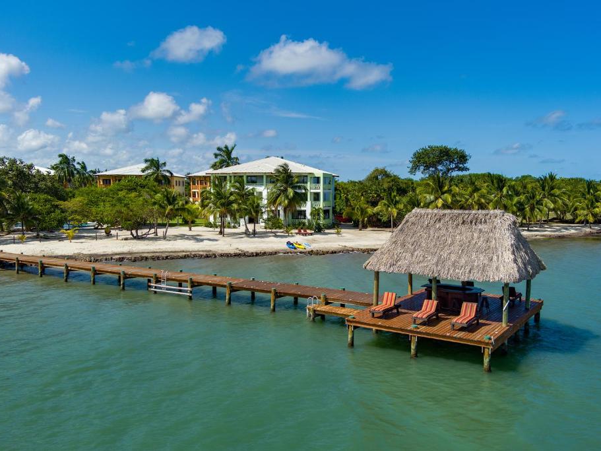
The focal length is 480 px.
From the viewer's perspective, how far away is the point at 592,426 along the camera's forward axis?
15.3 m

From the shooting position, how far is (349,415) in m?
16.1

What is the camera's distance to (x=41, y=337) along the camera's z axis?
23.9 m

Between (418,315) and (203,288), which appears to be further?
(203,288)

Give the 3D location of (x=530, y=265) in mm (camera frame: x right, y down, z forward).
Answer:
(10442, 1801, 21389)

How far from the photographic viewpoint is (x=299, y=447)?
14411mm

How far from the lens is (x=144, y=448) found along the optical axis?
47.2 ft

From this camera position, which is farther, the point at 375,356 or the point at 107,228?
the point at 107,228

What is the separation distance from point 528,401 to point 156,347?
15.9 m

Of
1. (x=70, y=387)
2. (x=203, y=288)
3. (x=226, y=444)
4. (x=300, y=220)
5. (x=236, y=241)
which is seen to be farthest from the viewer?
(x=300, y=220)

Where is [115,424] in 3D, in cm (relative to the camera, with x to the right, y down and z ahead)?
(-603, 651, 1569)

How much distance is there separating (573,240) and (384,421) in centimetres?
6128

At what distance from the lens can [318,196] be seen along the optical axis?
69021 millimetres

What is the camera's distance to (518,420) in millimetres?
15510

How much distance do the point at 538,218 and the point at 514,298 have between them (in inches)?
2211

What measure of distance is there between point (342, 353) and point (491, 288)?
17.4 metres

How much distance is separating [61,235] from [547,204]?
68.7 meters

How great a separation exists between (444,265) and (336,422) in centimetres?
889

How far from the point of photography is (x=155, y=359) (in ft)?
68.8

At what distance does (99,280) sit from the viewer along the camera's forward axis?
126ft

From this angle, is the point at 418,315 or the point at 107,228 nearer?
the point at 418,315

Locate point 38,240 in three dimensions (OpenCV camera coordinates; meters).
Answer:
(-29.60, 1.64, 54.48)

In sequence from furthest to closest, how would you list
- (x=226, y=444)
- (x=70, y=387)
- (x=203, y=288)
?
(x=203, y=288) > (x=70, y=387) > (x=226, y=444)
